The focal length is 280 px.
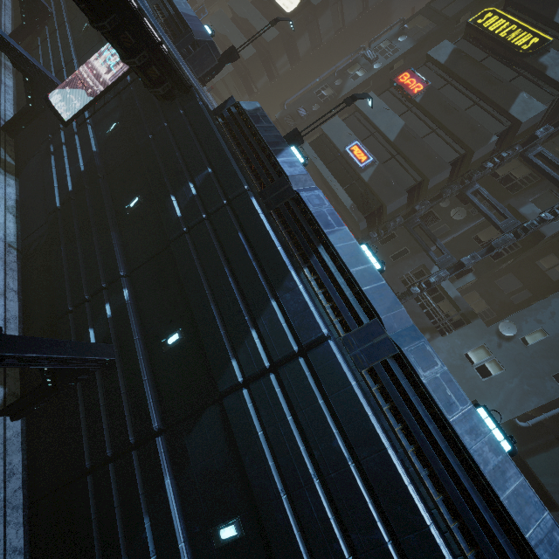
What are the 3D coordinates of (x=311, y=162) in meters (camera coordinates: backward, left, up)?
(-22.05, -2.51, 9.27)

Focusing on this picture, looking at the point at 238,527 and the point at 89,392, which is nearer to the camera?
the point at 238,527

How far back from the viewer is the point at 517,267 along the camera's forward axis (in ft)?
69.0

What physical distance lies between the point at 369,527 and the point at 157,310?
340 inches

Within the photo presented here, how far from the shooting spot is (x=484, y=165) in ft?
57.4

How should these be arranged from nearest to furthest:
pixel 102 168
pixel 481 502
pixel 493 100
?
1. pixel 481 502
2. pixel 102 168
3. pixel 493 100

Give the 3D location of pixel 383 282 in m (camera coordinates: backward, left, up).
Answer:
(-8.41, -3.11, -0.09)

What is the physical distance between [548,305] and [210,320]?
62.9 feet

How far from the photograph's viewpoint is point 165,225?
10922 millimetres

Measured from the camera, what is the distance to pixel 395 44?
77.5 ft

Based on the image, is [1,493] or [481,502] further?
[1,493]

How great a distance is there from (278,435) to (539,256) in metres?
24.3

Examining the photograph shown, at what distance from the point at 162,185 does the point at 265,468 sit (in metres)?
10.9

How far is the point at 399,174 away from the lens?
18.8m

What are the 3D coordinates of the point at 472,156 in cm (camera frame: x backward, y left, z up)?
(-1753, -1213, 770)

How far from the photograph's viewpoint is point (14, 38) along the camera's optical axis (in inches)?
900

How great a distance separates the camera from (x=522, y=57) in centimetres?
1783

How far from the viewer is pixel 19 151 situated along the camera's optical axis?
58.5ft

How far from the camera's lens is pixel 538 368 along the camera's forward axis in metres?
15.5

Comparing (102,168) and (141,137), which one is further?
(102,168)

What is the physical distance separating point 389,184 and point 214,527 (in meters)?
19.2

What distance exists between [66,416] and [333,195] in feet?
67.1

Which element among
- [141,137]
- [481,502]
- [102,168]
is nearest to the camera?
[481,502]
